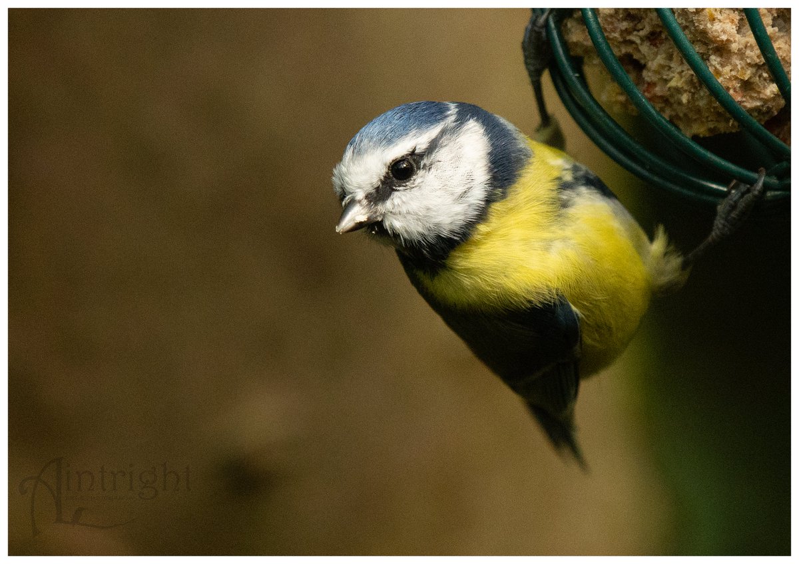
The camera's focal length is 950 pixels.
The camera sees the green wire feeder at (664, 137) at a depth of 17 cm.
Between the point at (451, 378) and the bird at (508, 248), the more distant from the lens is the point at (451, 378).
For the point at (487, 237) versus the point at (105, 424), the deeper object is the point at (105, 424).
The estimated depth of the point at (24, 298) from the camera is 20 cm.
